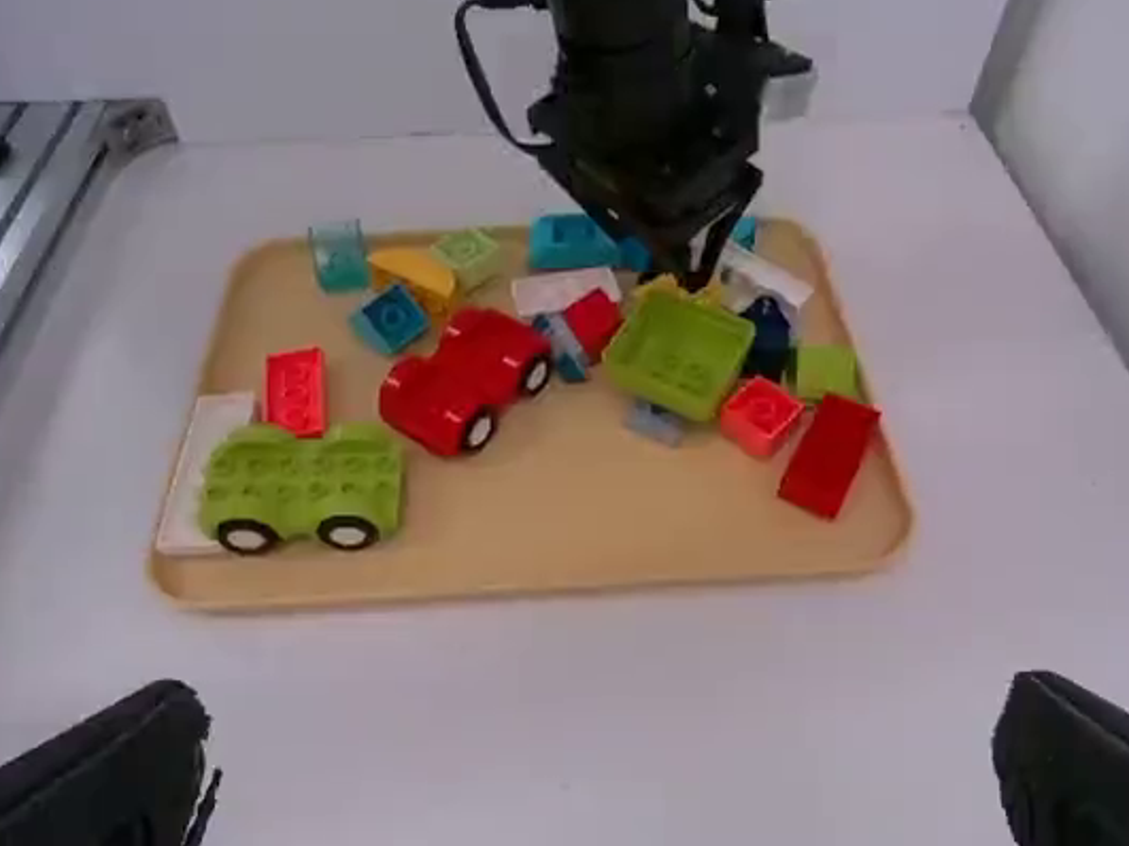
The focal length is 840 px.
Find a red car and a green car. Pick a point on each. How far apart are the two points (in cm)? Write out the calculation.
Red car: pixel (462, 381), depth ≈ 44.9 cm
Green car: pixel (305, 489), depth ≈ 41.1 cm
Difference across the image ≈ 9.1 cm
Depth difference = 44.9 - 41.1 = 3.8 cm
Distance = √(difference across the image² + depth difference²) = √(9.1² + 3.8²) = 9.9 cm
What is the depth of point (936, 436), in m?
0.467
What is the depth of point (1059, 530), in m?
0.429
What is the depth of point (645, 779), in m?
0.351
